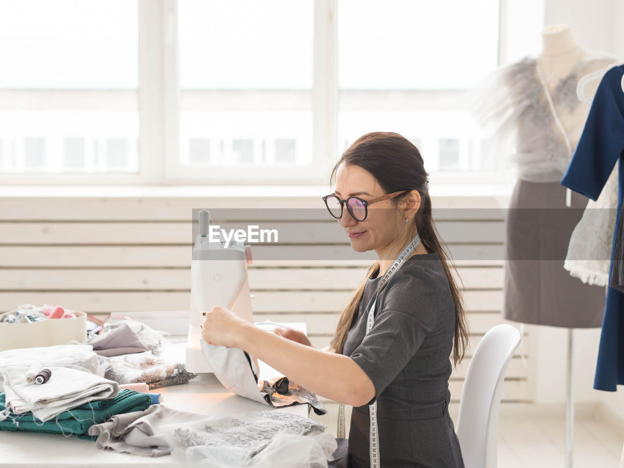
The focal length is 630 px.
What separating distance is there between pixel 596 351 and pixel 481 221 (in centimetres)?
91

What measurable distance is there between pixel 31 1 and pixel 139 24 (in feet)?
1.91

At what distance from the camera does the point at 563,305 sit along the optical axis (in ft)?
8.38

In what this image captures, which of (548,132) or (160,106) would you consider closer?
(548,132)

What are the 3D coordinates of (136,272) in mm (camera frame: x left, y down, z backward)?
(840, 187, -3003)

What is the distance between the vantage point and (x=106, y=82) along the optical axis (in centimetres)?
334

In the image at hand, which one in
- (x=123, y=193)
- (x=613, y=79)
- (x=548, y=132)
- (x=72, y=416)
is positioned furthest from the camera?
(x=123, y=193)

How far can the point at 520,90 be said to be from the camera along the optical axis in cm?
261

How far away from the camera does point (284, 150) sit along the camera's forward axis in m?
3.45

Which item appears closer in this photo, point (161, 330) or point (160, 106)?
point (161, 330)

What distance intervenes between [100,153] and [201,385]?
222 centimetres

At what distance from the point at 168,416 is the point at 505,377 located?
239 centimetres

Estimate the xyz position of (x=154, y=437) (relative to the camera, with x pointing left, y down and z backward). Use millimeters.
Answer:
(289, 373, -1149)

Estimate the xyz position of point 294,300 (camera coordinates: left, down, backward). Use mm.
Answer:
(83, 327, -3069)

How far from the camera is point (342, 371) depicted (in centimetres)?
119

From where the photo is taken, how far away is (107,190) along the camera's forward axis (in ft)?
10.4

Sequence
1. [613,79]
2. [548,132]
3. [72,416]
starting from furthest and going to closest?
[548,132] > [613,79] > [72,416]

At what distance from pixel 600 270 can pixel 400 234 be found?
93 cm

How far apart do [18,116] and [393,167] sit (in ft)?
8.67

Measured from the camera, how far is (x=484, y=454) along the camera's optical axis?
1560mm

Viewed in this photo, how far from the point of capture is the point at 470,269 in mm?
3130

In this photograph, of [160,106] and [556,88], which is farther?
[160,106]

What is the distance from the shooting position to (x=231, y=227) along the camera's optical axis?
3.00 m
